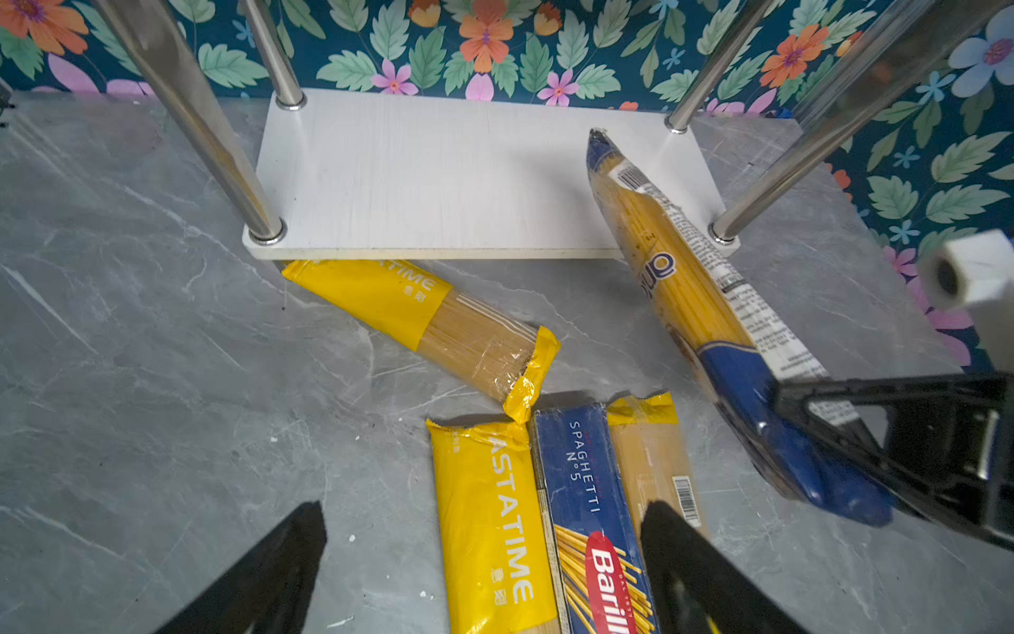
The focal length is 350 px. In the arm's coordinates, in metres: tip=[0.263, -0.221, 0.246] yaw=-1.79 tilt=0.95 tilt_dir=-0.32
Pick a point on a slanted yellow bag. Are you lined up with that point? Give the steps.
Slanted yellow bag: pixel (501, 599)
Where the gripper would land if it went straight down: (442, 521)
Offset right in the image ≈ 0.046 m
Offset up in the image ≈ -0.049 m
Image right, in the arm's axes = (cos(yaw), sin(yaw)) = (cos(-1.79), sin(-1.79)) = (-0.217, -0.976)
Image up, in the arm's axes = (-sin(yaw), cos(yaw)) = (0.976, -0.217)
Move = offset right * image right + offset up * image up = 0.046 * (-0.217, -0.976) + (-0.049) * (0.976, -0.217) = (-0.058, -0.034) m
New position = tip + move = (0.263, -0.221) + (-0.058, -0.034) = (0.205, -0.255) m
Distance to move = sqrt((-0.058)^2 + (-0.034)^2) = 0.067 m
Lined up (within 0.02 m)? 0.067 >= 0.02, so no
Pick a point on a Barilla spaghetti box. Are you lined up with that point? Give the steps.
Barilla spaghetti box: pixel (607, 593)
Where the gripper would land if it went straight down: (442, 521)
Offset right in the image ≈ 0.123 m
Offset up in the image ≈ -0.045 m
Image right, in the arm's axes = (cos(yaw), sin(yaw)) = (cos(-1.79), sin(-1.79)) = (-0.217, -0.976)
Image up, in the arm's axes = (-sin(yaw), cos(yaw)) = (0.976, -0.217)
Move = offset right * image right + offset up * image up = 0.123 * (-0.217, -0.976) + (-0.045) * (0.976, -0.217) = (-0.071, -0.110) m
New position = tip + move = (0.263, -0.221) + (-0.071, -0.110) = (0.192, -0.331) m
Distance to move = sqrt((-0.071)^2 + (-0.110)^2) = 0.131 m
Lined up (within 0.02 m)? 0.131 >= 0.02, so no
